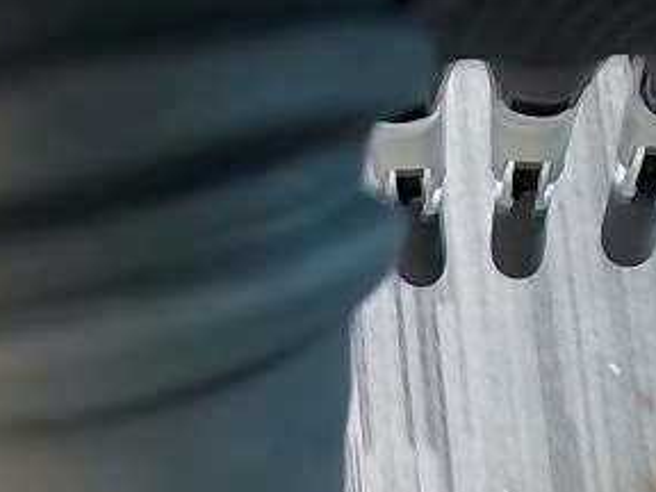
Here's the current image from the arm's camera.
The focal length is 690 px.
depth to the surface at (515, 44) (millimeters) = 82
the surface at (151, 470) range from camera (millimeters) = 59
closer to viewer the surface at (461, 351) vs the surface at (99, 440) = surface at (99, 440)
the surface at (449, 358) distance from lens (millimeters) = 636
